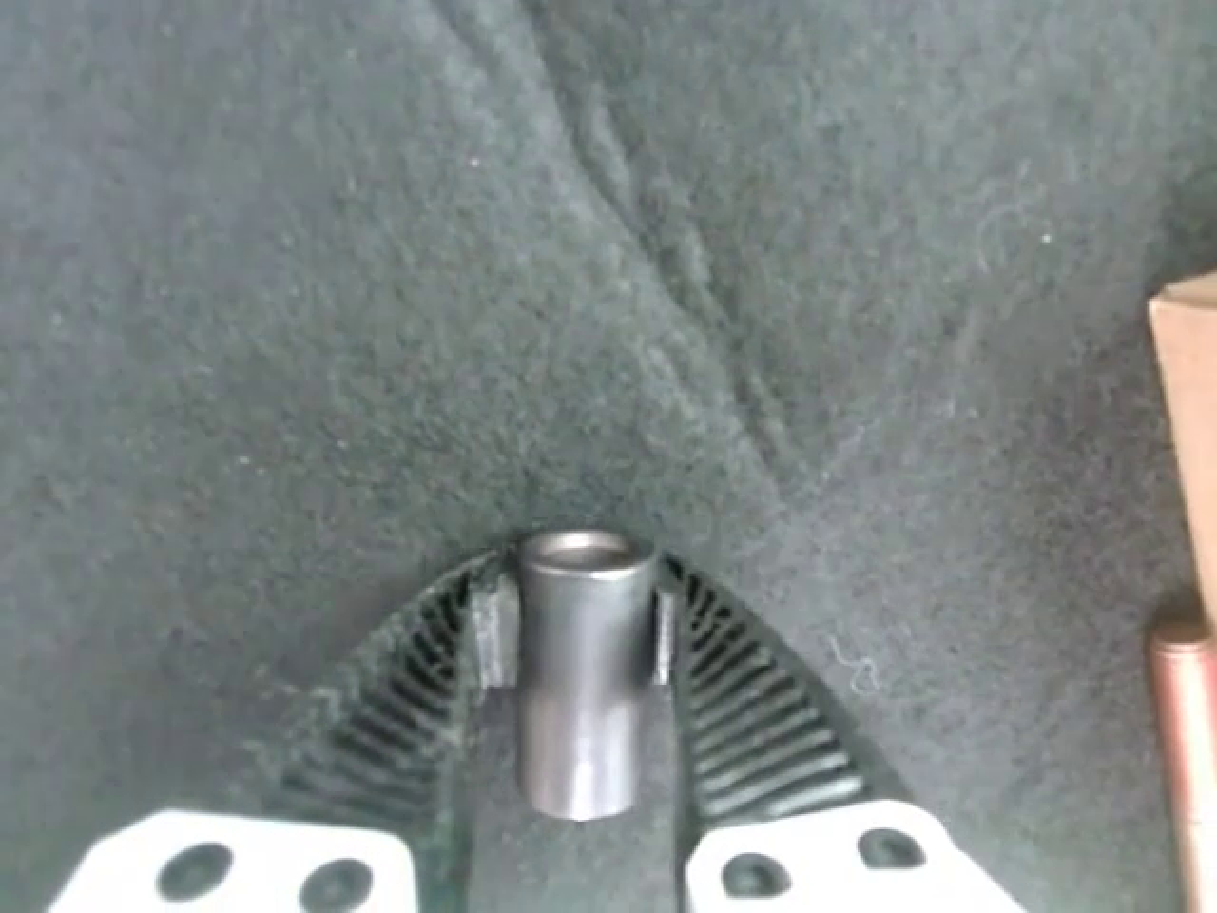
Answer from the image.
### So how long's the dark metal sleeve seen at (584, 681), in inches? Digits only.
1.6

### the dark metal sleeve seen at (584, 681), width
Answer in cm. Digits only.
2.0

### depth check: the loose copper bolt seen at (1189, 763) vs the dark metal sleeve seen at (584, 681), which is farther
loose copper bolt

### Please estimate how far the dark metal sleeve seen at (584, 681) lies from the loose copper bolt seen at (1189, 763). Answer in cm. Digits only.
12.1

